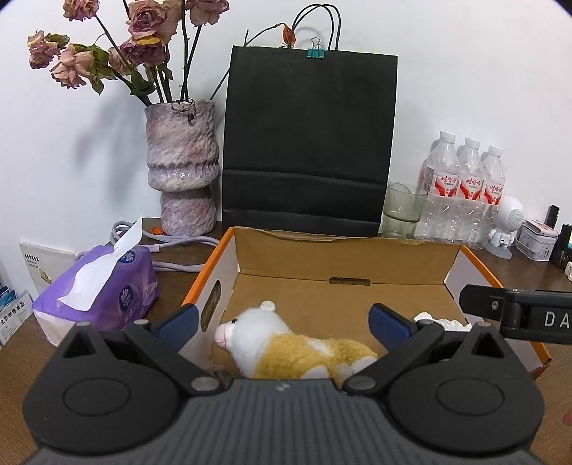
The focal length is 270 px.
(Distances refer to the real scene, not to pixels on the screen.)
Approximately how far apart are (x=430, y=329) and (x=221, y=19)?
576mm

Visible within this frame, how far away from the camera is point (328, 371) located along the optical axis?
0.162 m

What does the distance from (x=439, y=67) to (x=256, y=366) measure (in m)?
0.573

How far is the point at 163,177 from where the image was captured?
1.310 feet

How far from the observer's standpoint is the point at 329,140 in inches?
14.59

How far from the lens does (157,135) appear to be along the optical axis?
0.371 m

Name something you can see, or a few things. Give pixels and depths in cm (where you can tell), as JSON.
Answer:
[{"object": "purple tissue pack", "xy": [107, 288]}, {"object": "open cardboard box", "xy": [343, 261], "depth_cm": 35.2}, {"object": "black paper bag", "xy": [309, 143], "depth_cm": 37.7}, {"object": "yellow-and-white plush toy", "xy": [286, 347], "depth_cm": 17.3}]

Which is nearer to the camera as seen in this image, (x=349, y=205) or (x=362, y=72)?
(x=362, y=72)

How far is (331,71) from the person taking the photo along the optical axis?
333 millimetres

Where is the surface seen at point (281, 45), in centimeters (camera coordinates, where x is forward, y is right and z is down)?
(37.8, -0.6, -33.9)

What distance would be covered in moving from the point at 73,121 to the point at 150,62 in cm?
43.1

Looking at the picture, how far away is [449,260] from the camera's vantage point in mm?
339

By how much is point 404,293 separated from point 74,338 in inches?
14.58

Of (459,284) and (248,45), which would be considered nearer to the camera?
(459,284)

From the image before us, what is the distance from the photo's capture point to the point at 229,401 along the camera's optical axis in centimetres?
5.2

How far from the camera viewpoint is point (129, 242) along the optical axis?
247 mm

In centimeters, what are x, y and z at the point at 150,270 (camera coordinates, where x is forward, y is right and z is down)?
(29.2, -16.1, 3.7)

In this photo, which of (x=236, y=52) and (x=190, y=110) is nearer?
(x=236, y=52)
